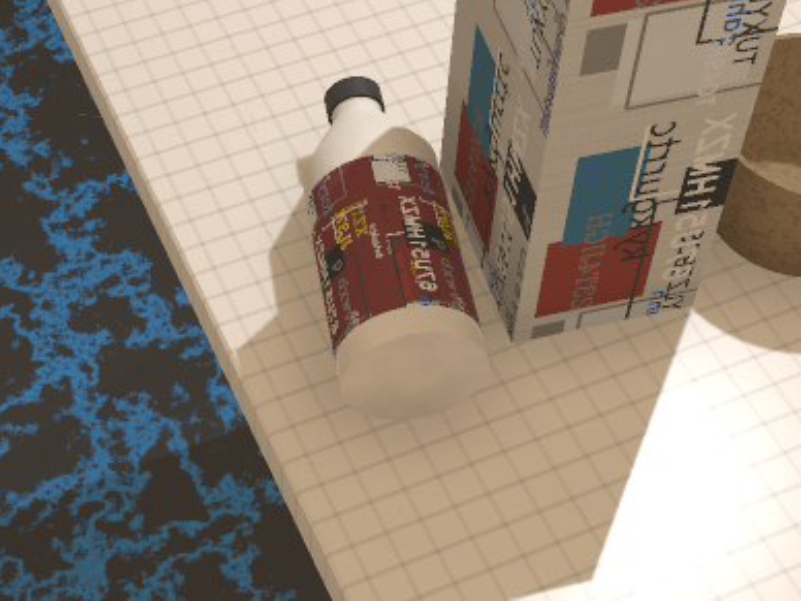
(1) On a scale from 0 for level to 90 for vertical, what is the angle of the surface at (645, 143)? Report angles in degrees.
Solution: 90
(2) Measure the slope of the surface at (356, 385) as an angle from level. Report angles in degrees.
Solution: 90
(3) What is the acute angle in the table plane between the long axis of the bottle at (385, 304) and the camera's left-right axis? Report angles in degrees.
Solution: 80
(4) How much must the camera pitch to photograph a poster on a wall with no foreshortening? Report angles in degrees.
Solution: 53
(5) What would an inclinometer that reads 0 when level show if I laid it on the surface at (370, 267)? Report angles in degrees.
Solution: 25
